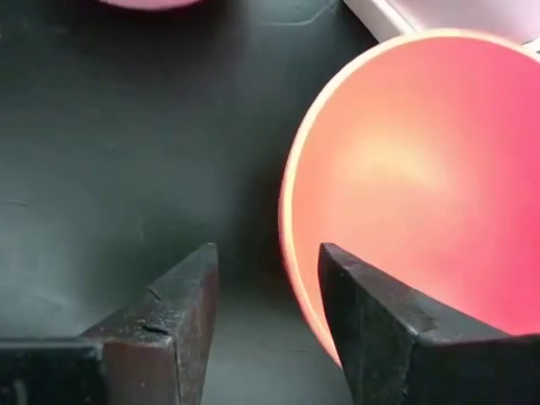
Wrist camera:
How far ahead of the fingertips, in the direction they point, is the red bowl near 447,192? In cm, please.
8.3 cm

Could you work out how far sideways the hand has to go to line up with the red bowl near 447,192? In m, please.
0.095 m to the right

